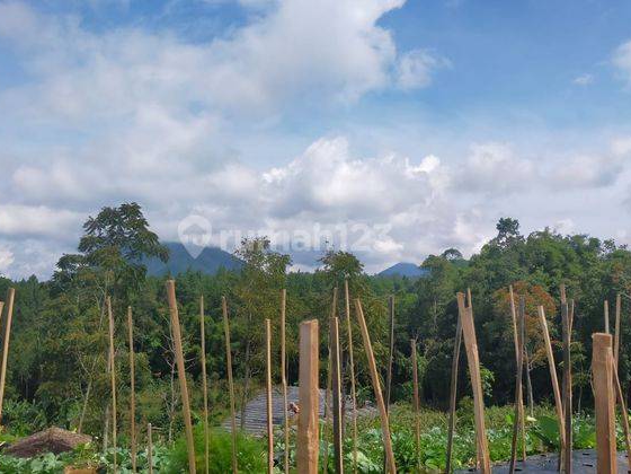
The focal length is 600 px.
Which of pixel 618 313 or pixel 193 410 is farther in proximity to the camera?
pixel 193 410

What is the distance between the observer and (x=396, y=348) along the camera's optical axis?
22.8 m

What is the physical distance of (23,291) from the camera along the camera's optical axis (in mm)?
32070

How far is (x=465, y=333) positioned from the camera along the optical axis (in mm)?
2206

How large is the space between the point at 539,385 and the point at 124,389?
12.7m

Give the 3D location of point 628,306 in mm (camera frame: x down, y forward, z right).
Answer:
(1853, 16493, 8333)

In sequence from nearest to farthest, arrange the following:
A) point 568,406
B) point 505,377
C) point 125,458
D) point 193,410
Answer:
point 568,406, point 125,458, point 193,410, point 505,377

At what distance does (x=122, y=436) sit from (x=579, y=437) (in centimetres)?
870

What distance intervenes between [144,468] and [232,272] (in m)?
9.15

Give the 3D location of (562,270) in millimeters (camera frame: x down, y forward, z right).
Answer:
(1248, 23001, 9240)

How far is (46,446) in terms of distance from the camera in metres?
6.13

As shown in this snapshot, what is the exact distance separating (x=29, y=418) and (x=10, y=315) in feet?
57.5

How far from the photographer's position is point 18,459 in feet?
14.6

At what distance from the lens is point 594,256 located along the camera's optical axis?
23990 mm

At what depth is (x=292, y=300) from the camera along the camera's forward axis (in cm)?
1248

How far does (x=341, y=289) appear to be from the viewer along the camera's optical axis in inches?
492

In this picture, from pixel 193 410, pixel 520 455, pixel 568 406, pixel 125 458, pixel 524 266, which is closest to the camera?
pixel 568 406

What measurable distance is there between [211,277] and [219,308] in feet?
54.3

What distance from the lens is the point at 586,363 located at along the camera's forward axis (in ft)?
55.6

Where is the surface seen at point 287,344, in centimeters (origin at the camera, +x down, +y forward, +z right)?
(212, 1182, -55)

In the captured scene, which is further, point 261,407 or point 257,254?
point 261,407

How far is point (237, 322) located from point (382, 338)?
12.7ft

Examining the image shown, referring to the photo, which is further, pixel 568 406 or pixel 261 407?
pixel 261 407
